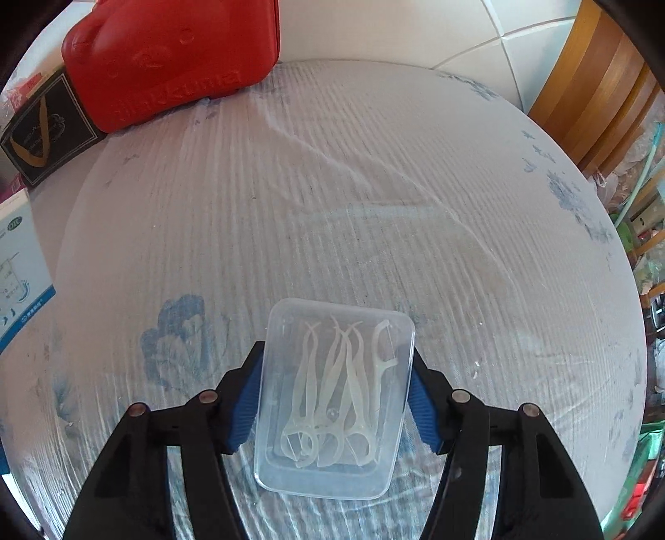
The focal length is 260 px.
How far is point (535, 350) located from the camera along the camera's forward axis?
156 millimetres

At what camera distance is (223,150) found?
0.714 ft

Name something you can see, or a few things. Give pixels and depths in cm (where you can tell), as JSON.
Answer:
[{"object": "plastic-covered blue floral cloth", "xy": [374, 187], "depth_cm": 20.0}, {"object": "red case", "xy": [175, 58]}]

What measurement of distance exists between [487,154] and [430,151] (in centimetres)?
8.9

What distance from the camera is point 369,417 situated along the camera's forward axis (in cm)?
10.7

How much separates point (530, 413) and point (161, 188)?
30.6 cm

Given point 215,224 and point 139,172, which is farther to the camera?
point 139,172

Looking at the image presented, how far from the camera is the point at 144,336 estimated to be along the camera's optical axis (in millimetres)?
149

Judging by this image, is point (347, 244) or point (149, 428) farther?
point (347, 244)

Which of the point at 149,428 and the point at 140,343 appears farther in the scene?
the point at 140,343

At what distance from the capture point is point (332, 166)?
211 mm

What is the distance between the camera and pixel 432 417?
69 millimetres

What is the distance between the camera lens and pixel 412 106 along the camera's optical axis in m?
0.27

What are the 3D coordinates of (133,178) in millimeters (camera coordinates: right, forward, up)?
(-224, 206, 115)

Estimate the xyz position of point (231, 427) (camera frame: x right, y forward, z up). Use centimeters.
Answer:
(-3.1, 6.4, -4.5)

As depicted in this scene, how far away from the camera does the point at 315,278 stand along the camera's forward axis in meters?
0.17

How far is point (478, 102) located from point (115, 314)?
56.8cm

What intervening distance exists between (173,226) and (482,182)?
0.30 m
